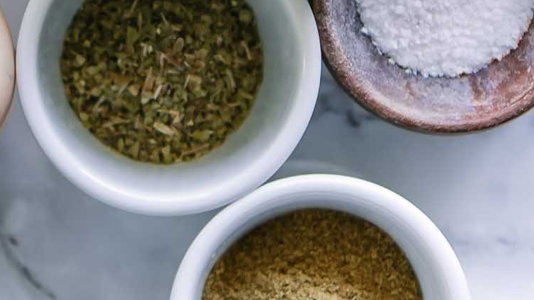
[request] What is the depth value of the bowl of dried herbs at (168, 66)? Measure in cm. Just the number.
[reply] 49.2
